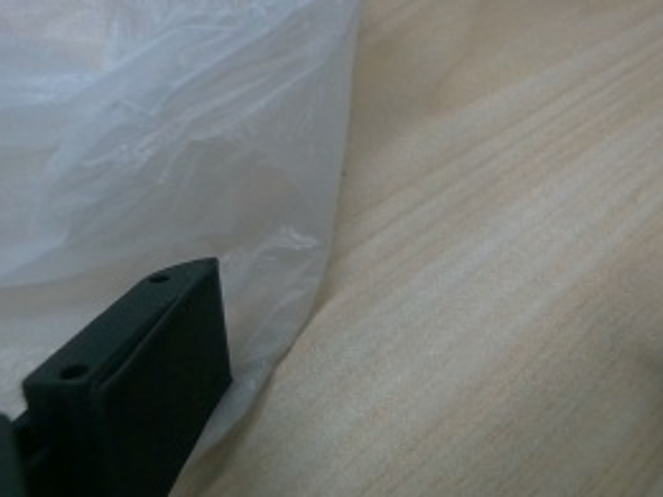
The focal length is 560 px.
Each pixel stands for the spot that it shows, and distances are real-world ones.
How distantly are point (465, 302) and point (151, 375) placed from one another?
0.197ft

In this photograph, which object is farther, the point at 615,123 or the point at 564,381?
the point at 615,123

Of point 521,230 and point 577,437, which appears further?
point 521,230

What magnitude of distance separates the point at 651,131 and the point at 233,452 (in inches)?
4.52

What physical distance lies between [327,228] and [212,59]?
56 mm

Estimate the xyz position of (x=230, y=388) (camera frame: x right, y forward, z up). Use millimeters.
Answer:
(-18, 103, -25)

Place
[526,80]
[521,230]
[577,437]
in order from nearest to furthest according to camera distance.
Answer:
[577,437], [521,230], [526,80]

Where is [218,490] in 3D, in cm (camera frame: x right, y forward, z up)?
(-1.9, 9.6, -4.1)

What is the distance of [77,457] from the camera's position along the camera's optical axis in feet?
0.212

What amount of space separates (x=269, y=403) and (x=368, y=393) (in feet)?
0.059

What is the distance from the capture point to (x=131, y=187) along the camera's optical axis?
127 mm

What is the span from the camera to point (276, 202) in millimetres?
123

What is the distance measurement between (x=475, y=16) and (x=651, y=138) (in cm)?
5.8

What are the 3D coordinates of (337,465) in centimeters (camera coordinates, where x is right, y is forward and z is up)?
(0.1, 9.5, -3.7)

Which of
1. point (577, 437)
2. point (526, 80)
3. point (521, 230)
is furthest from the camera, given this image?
point (526, 80)

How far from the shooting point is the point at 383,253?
114 mm

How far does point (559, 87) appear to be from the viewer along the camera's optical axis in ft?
0.431

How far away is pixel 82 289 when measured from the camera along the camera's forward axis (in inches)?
4.64

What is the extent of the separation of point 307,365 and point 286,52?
0.273ft

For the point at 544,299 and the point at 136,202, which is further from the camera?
the point at 136,202

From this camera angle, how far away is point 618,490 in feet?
0.286

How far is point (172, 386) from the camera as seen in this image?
76mm

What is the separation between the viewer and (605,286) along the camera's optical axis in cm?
10.5
